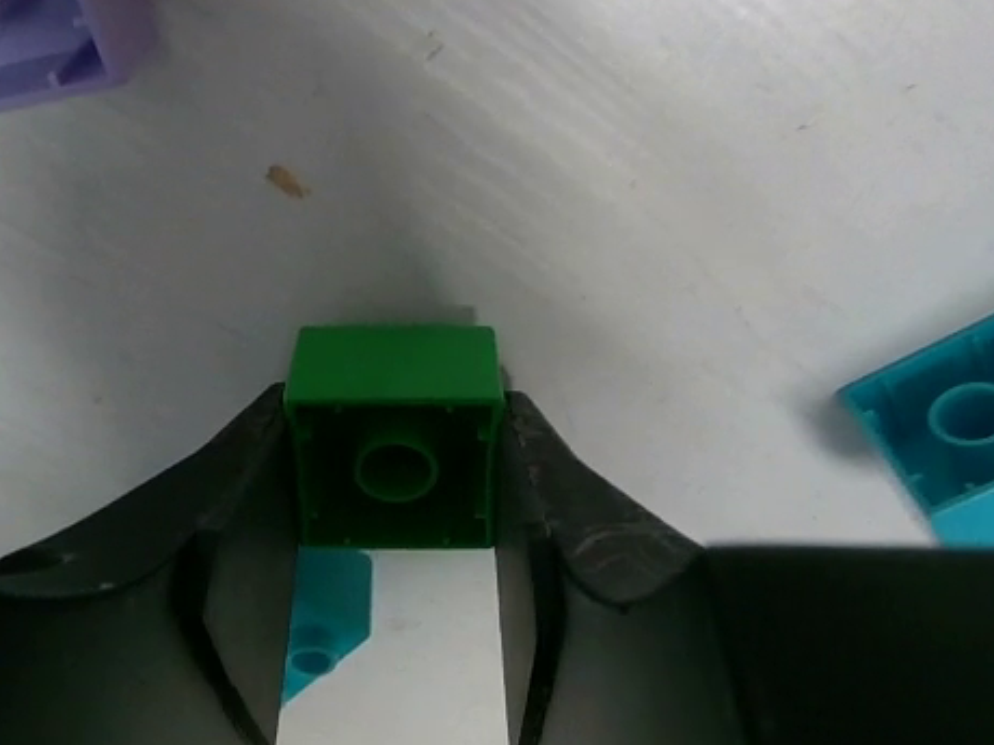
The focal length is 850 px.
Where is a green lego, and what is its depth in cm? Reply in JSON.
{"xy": [392, 407], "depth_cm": 12.8}
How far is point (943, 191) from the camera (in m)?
0.13
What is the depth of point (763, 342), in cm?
14.8
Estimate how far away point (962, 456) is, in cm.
13.4
